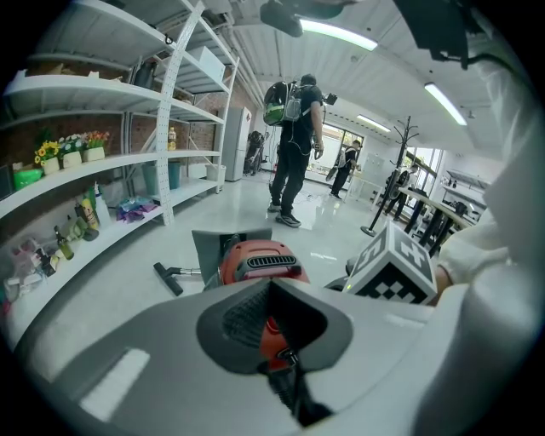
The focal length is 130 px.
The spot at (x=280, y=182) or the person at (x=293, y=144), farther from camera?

spot at (x=280, y=182)

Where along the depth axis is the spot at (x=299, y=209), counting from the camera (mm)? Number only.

1910

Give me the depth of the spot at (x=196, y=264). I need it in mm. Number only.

697

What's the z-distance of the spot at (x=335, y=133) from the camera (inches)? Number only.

167.8

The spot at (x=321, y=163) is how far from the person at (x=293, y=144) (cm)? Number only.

422.9

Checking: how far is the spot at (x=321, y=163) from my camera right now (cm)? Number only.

472.3

